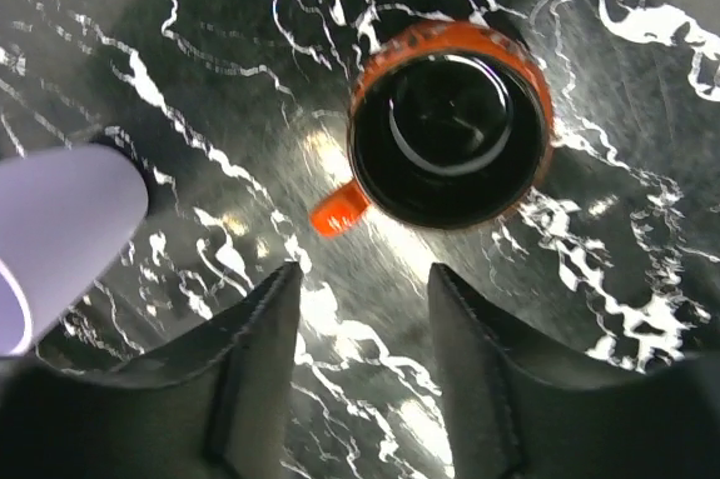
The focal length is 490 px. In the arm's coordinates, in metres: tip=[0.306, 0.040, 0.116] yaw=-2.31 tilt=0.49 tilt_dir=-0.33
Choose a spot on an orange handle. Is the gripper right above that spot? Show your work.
Orange handle: pixel (337, 213)
Spot straight below the gripper: (392, 205)
Error right in the picture: about -0.023 m
Error up in the picture: about -0.005 m
Picture right, in the arm's axes = (cos(yaw), sin(yaw)) = (cos(-2.31), sin(-2.31)) = (-0.674, -0.739)
Picture up, in the arm's axes = (-sin(yaw), cos(yaw)) = (0.739, -0.674)
Move = error right * picture right + error up * picture up = -0.023 * (-0.674, -0.739) + (-0.005) * (0.739, -0.674) = (0.012, 0.020) m
Goal = tip + move = (0.306, 0.040) + (0.012, 0.020) = (0.318, 0.060) m
Distance to move = sqrt(0.012^2 + 0.020^2) = 0.023 m
Lined up (within 0.02 m)? 0.023 >= 0.02, so no
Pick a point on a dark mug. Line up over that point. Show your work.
Dark mug: pixel (452, 118)
Spot straight below the gripper: (392, 205)
Error right in the picture: about 0.020 m
Error up in the picture: about 0.026 m
Picture right, in the arm's axes = (cos(yaw), sin(yaw)) = (cos(-2.31), sin(-2.31)) = (-0.674, -0.739)
Picture up, in the arm's axes = (-sin(yaw), cos(yaw)) = (0.739, -0.674)
Move = error right * picture right + error up * picture up = 0.020 * (-0.674, -0.739) + 0.026 * (0.739, -0.674) = (0.006, -0.032) m
Goal = tip + move = (0.306, 0.040) + (0.006, -0.032) = (0.312, 0.008) m
Distance to move = sqrt(0.006^2 + (-0.032)^2) = 0.033 m
Lined up to begin with (within 0.02 m)? 0.033 >= 0.02, so no
